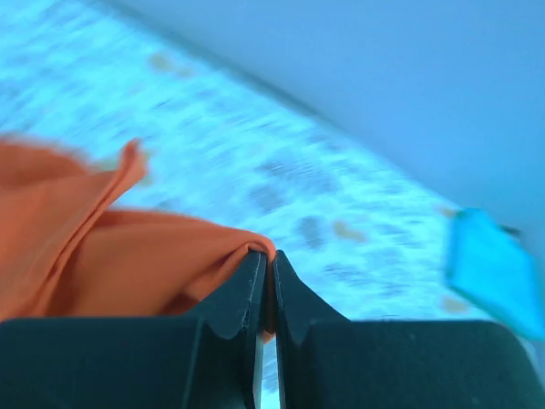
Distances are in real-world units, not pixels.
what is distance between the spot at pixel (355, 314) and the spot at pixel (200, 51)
The distance is about 0.467 m.
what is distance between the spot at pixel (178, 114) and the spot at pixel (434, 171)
The distance is about 0.544 m.
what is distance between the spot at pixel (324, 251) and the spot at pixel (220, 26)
The distance is about 0.392 m.
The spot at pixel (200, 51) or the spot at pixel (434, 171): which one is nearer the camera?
The spot at pixel (200, 51) sits closer.
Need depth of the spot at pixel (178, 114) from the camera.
Maybe 0.502 m.
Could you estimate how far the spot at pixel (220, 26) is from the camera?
About 0.576 m.
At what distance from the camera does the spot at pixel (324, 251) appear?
It's roughly 0.538 m from the lens.
